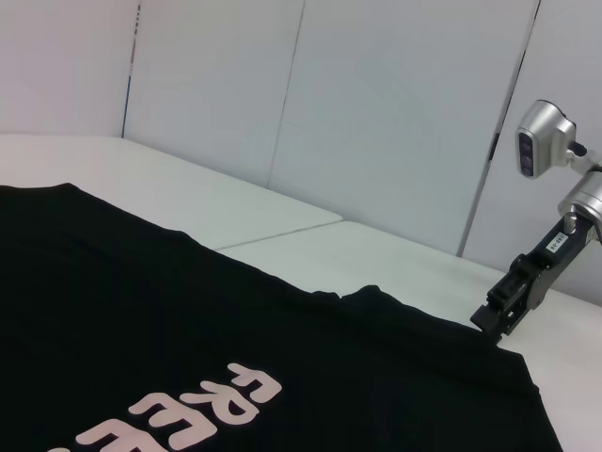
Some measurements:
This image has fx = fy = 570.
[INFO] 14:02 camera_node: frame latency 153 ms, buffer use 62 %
Camera distance of the point at (316, 19) (cm)? Answer in a sentence.
=> Its depth is about 95.8 centimeters.
Please identify which of the shirt seen at (189, 340) and the point at (388, 37) is nearest the camera. Answer in a sentence.
=> The shirt seen at (189, 340) is closer.
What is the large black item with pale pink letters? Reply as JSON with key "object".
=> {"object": "shirt"}
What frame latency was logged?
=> 153 ms
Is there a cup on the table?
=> No, there isn't.
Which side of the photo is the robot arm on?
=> The robot arm is on the right side.
Please report the distance between the lens and the point at (419, 274). Answer in cm. Tell me briefly.
=> Estimated at 76.3 centimeters.
